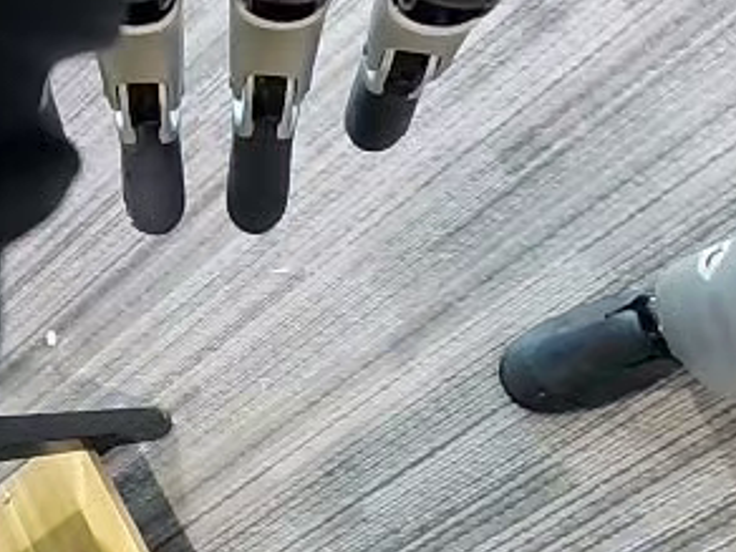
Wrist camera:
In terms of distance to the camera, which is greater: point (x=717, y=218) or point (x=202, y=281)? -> point (x=202, y=281)
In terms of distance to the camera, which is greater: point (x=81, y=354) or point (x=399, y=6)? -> point (x=81, y=354)
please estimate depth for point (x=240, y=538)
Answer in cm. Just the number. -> 61.6
